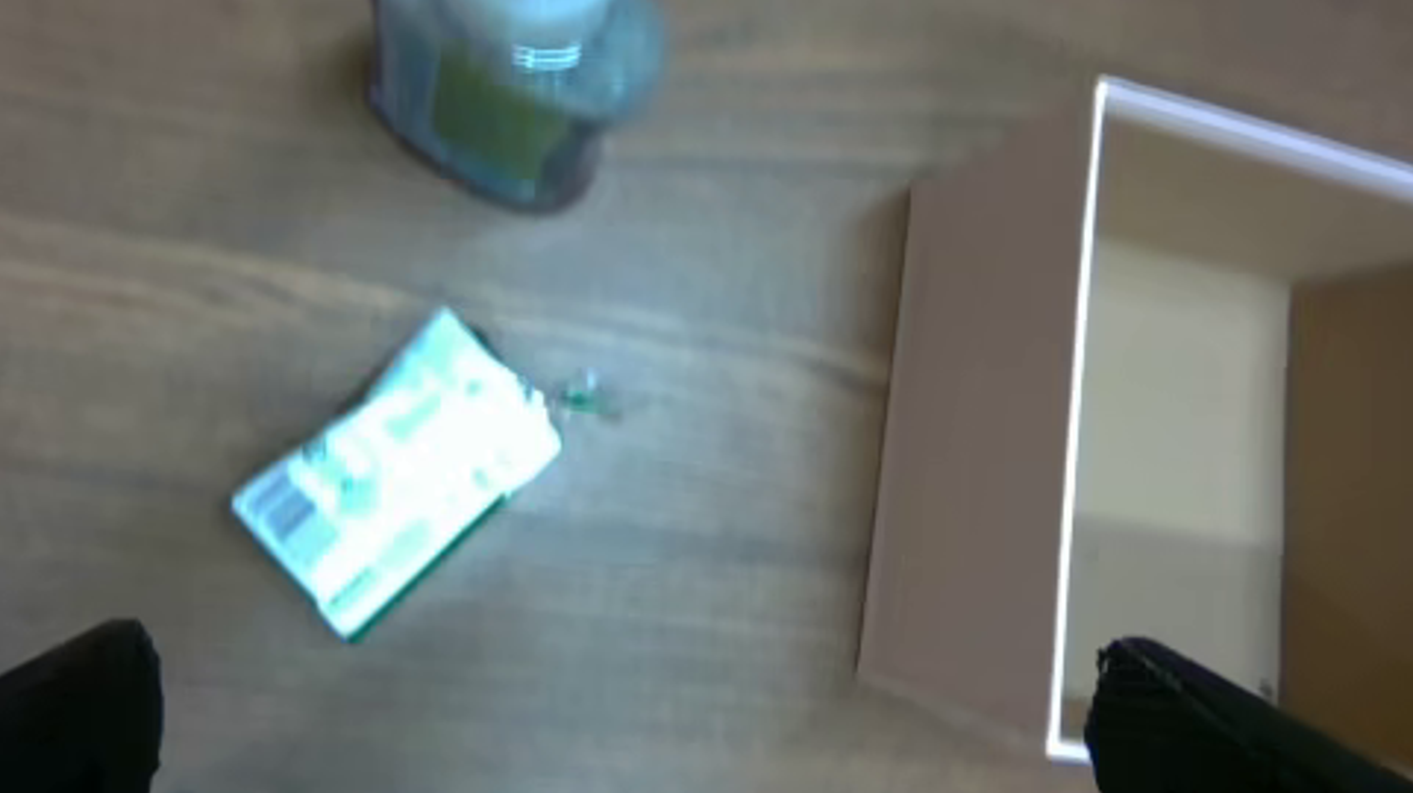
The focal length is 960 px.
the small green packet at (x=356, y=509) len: 86 millimeters
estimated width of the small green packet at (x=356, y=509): 49 millimeters
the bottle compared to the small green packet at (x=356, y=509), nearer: the bottle
